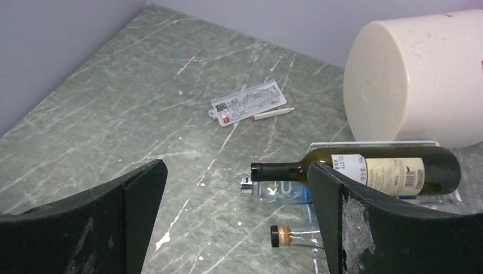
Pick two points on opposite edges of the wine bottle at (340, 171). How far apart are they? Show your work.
Actual size ≈ 29.1 cm
Opposite edges: (251, 172), (460, 170)
Size in pixels = √((460 - 251)² + (172 - 170)²) = 209 px
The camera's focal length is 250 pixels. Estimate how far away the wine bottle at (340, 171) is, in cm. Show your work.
Distance = focal length · actual size / size in pixels = 250 · 29.1 / 209 = 34.8 cm
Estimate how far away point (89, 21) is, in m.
0.71
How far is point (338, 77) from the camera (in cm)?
65.0
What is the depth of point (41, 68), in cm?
64.7
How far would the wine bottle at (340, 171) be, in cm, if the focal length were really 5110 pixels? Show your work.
Distance = focal length · actual size / size in pixels = 5110 · 29.1 / 209 = 711.5 cm
